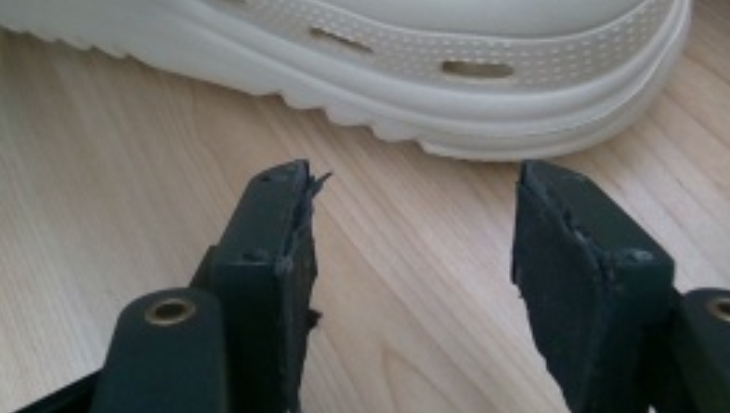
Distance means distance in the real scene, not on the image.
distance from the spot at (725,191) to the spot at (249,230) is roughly 14 centimetres
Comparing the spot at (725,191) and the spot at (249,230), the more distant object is the spot at (725,191).
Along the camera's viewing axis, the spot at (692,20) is 19 centimetres out.
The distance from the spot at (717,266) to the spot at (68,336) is 19 centimetres.
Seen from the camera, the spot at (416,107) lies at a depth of 16 centimetres.
